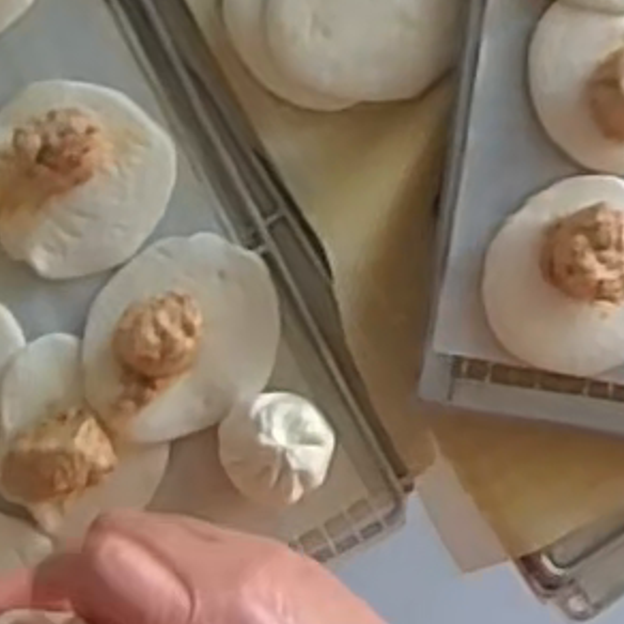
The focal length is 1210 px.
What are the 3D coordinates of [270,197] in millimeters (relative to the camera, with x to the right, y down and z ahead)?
(-22, -58, 616)

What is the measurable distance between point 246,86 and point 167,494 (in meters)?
0.203

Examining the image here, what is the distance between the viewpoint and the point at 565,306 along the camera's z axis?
576 mm

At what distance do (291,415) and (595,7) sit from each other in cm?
24.4

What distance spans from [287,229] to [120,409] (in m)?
0.127

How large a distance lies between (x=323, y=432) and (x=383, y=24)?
198mm

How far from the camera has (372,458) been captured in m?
0.608

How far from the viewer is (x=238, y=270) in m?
0.592

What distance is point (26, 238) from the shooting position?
580 millimetres

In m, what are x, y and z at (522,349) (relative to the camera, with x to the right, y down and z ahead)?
(0.096, 0.018, 0.574)

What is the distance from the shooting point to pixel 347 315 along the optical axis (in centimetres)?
59.5

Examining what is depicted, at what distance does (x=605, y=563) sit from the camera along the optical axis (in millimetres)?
621

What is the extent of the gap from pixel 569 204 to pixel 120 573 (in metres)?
0.315

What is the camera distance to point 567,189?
586 mm

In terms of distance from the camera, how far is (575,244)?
56.3cm

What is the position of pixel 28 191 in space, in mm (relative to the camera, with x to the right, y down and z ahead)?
(-137, -59, 575)

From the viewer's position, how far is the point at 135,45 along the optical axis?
1.976 feet
